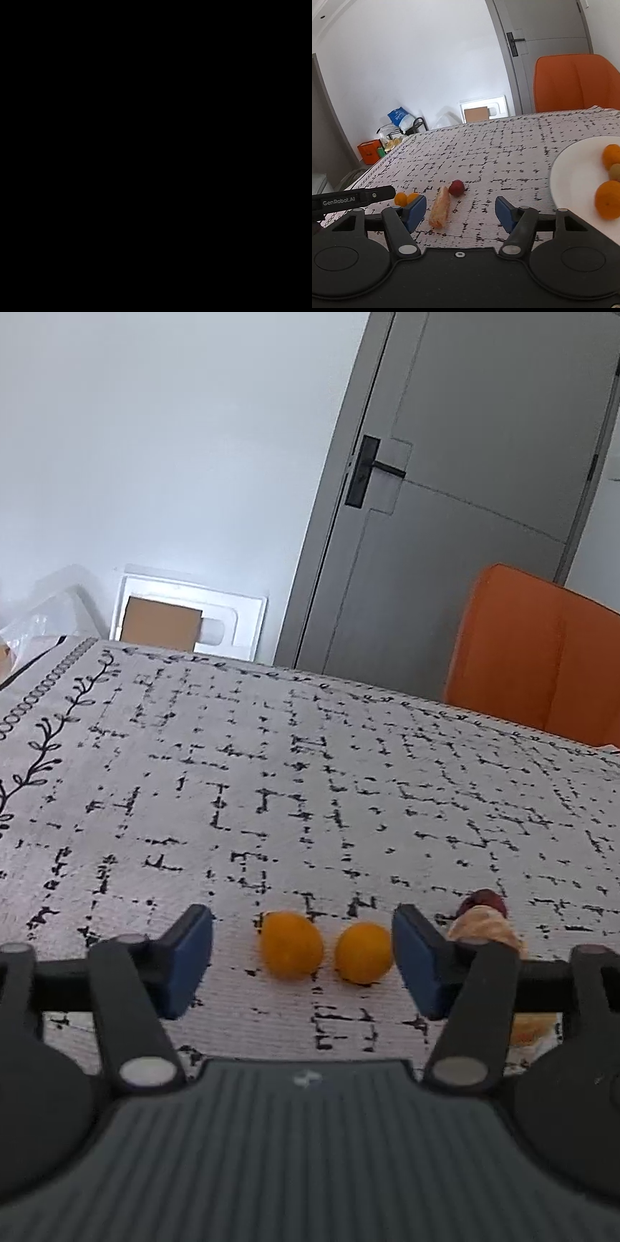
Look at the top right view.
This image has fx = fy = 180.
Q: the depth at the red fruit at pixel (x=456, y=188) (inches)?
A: 9.9 inches
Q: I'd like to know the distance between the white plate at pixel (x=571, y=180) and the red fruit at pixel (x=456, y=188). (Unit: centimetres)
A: 15.9 centimetres
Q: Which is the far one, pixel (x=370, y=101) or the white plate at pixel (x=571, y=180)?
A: pixel (x=370, y=101)
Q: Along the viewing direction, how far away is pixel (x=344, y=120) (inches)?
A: 88.2 inches
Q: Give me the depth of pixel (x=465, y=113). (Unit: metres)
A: 1.760 metres
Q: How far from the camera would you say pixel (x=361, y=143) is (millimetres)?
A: 2438 millimetres
